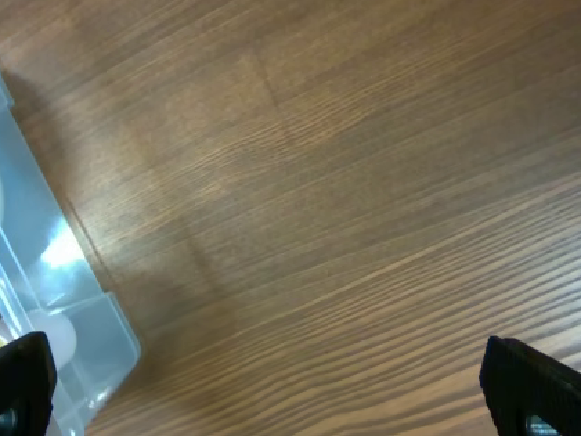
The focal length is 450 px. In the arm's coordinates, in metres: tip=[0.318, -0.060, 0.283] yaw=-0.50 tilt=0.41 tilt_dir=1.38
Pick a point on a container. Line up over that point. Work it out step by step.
Container: at (8, 235)
Going straight down, the gripper lands at: (326, 219)
Error right in the image ≈ -0.229 m
Error up in the image ≈ -0.009 m
Image right, in the arm's axes = (cos(yaw), sin(yaw)) = (cos(-0.50), sin(-0.50)) = (0.878, -0.479)
Image up, in the arm's axes = (-sin(yaw), cos(yaw)) = (0.479, 0.878)
Move = error right × image right + error up × image up = -0.229 × (0.878, -0.479) + (-0.009) × (0.479, 0.878) = (-0.205, 0.102) m
Goal = tip + move = (0.318, -0.060) + (-0.205, 0.102) = (0.113, 0.042) m
Distance to move = √((-0.205)² + 0.102²) = 0.229 m
Lined up before moving (within 0.02 m)? 0.229 ≥ 0.02, so no
